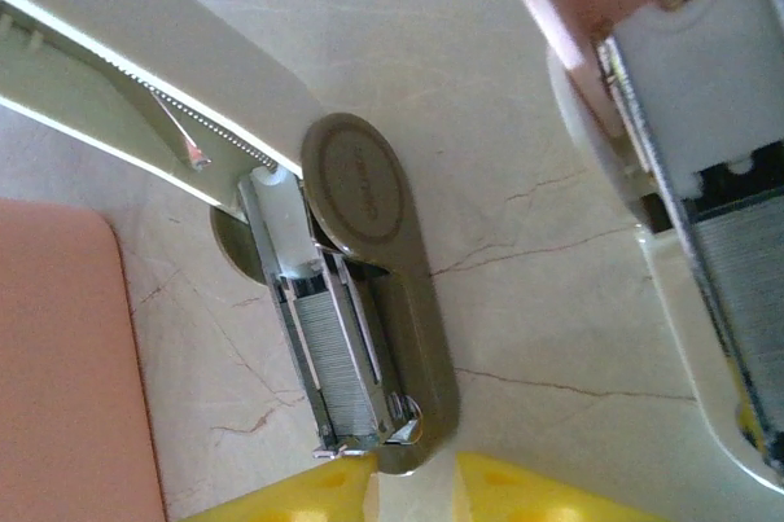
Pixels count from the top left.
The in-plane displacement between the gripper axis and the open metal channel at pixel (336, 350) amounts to 1.4 cm to the left and 2.3 cm up.
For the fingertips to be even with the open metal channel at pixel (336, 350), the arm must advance 0.7 cm.
